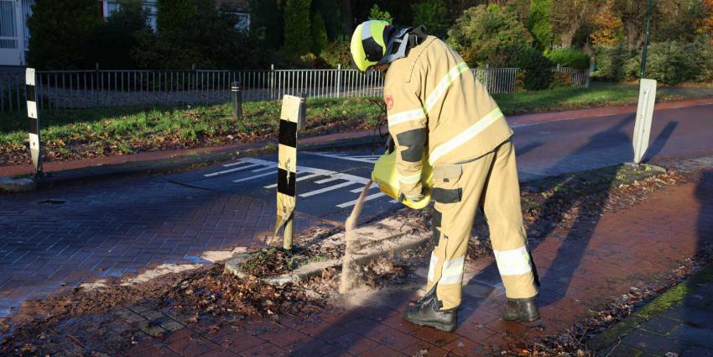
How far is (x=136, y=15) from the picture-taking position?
2109 cm

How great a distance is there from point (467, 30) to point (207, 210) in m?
21.8

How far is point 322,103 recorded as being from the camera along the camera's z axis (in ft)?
55.1

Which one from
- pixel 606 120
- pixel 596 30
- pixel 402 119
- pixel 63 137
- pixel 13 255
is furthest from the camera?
pixel 596 30

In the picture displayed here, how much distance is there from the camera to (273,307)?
4.17 m

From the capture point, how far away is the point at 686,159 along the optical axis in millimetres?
10531

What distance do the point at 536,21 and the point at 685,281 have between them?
30.0 metres

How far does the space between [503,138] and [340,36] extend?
948 inches

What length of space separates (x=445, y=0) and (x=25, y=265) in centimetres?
3296

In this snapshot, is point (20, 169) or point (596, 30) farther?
point (596, 30)

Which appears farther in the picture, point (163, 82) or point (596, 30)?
point (596, 30)

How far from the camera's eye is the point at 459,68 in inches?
148

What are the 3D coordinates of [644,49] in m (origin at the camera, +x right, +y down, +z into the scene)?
(11.40, -5.08, 25.59)

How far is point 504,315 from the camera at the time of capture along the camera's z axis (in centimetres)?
410

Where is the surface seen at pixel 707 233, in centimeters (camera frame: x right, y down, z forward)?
(344, 53, 633)

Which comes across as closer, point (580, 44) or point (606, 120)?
point (606, 120)

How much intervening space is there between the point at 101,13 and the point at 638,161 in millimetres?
22126

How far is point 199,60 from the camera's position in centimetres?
2002

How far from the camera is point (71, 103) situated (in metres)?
14.2

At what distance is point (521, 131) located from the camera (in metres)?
13.6

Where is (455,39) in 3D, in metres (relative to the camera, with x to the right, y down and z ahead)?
(4.16, -5.87, 27.27)

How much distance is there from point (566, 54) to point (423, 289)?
27434 millimetres

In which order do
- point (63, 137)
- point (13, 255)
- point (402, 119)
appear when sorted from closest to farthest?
point (402, 119) → point (13, 255) → point (63, 137)
